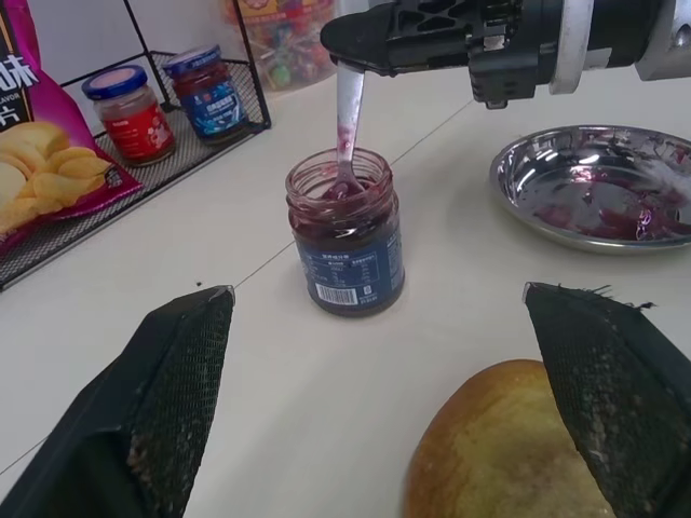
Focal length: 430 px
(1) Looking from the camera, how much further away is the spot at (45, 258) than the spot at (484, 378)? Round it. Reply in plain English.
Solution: The spot at (45, 258) sits deeper in the scene than the spot at (484, 378), by 15 cm.
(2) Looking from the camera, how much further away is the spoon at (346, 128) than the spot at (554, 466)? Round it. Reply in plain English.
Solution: The spoon at (346, 128) sits deeper in the scene than the spot at (554, 466), by 6 cm.
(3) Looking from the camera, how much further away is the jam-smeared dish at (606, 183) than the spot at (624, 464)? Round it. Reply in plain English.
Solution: The jam-smeared dish at (606, 183) sits deeper in the scene than the spot at (624, 464), by 22 cm.
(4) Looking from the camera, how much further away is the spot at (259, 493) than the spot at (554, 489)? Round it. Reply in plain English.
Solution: The spot at (259, 493) sits deeper in the scene than the spot at (554, 489), by 3 cm.
